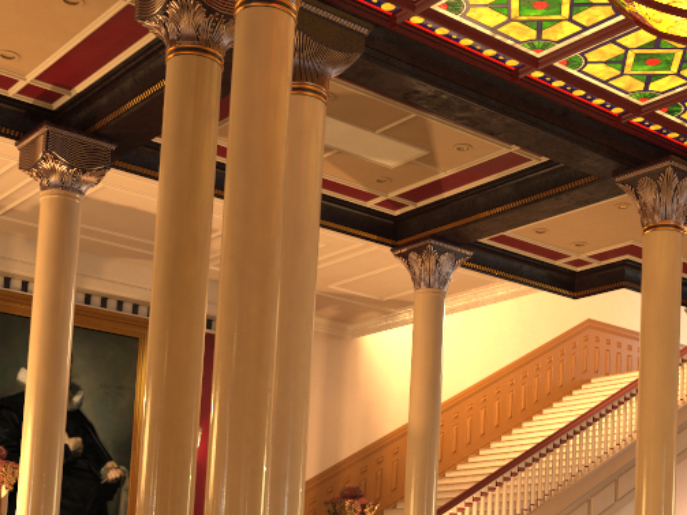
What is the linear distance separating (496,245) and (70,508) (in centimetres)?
634

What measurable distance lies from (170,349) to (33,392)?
3.28 meters

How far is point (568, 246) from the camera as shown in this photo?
14107 mm

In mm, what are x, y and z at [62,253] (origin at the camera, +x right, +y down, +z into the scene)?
(-2410, -7, 10565)

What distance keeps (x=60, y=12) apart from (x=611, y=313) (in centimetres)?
1542

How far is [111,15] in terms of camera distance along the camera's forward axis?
30.7 ft

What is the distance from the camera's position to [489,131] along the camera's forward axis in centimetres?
1028

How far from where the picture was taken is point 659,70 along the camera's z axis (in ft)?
31.8

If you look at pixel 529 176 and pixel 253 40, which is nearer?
pixel 253 40

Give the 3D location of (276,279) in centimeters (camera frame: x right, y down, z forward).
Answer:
(-38, 13, 693)

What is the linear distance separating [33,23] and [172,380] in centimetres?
361

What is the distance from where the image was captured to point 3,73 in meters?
10.4

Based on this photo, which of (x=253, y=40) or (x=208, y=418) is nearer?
(x=253, y=40)

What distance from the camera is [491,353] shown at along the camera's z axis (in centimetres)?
2065

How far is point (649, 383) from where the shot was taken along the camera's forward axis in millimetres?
10272

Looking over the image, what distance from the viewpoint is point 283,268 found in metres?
8.06

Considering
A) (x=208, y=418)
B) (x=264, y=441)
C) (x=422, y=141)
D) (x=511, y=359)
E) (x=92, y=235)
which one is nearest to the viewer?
(x=264, y=441)

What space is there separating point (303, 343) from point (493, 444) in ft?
42.0

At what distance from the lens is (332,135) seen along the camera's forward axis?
1135 cm

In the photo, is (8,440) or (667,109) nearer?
(667,109)

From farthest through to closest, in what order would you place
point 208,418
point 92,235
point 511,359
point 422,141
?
point 511,359 > point 208,418 > point 92,235 > point 422,141

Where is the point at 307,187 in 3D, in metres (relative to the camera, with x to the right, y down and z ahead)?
(-0.24, -0.44, 8.23)

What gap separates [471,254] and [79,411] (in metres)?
5.71
